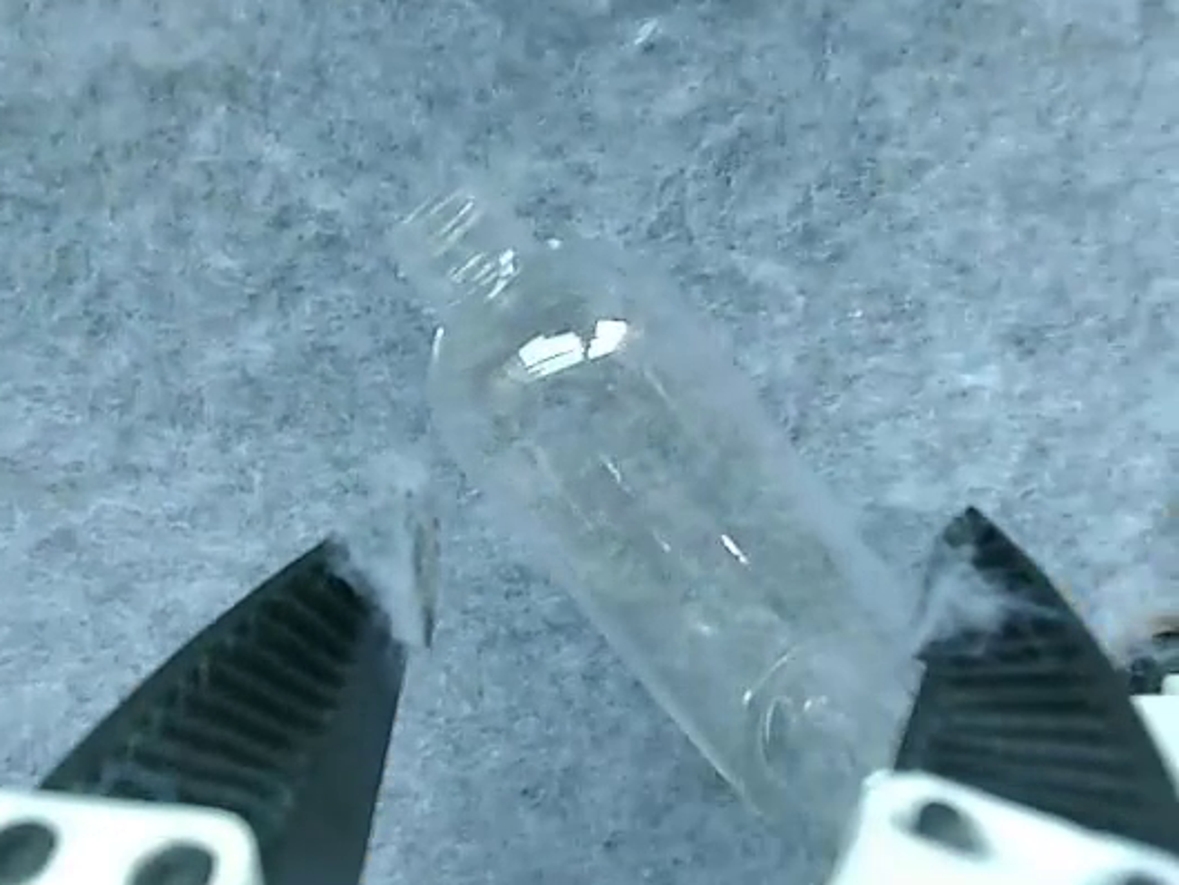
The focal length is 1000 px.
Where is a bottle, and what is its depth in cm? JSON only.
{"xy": [591, 402], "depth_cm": 17.4}
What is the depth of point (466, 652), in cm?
18.4
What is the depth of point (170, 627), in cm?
17.9
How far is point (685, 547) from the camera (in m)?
0.18
